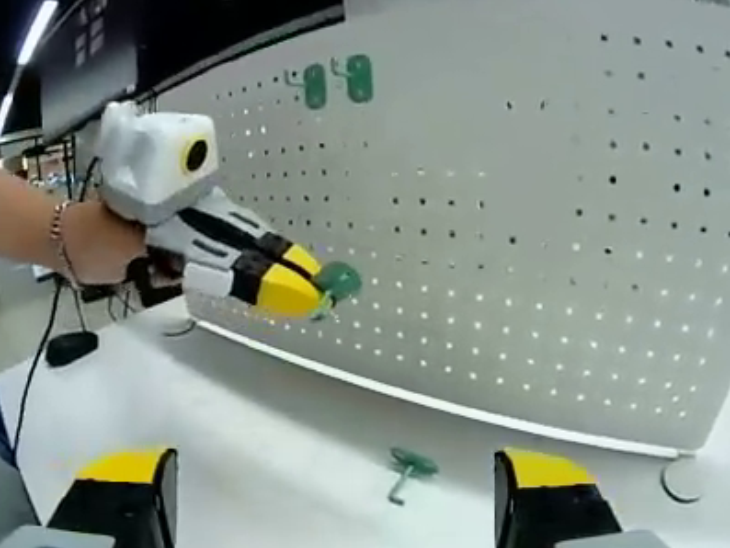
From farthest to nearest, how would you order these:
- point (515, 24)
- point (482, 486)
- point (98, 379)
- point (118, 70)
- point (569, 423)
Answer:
point (118, 70) > point (98, 379) > point (569, 423) > point (482, 486) > point (515, 24)

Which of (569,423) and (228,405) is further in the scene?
(228,405)

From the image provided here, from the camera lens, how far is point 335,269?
0.25 m

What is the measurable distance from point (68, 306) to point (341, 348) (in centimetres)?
331.0

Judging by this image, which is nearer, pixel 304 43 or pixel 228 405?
pixel 304 43

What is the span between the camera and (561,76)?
22.8 centimetres

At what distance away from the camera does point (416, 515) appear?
0.25m

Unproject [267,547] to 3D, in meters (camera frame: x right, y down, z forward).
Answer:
(-0.065, 0.196, 0.222)

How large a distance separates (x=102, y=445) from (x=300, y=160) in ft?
1.20

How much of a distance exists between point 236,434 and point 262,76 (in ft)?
1.23

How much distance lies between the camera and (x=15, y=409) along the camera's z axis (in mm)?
332

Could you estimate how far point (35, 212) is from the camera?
211mm

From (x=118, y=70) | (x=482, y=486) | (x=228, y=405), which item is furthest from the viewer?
(x=118, y=70)

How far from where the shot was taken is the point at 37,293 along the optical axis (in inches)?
119.22

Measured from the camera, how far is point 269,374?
17.81 inches

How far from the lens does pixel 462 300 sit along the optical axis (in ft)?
1.08

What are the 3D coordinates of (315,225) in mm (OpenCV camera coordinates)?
(-50, -50, 393)

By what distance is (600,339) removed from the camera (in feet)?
0.88

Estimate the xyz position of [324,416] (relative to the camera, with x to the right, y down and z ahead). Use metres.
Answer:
(-0.039, 0.144, 0.373)

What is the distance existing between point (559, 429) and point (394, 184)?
27.1 centimetres

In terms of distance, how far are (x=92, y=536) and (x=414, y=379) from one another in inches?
13.91

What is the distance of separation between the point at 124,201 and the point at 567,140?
1.014 feet
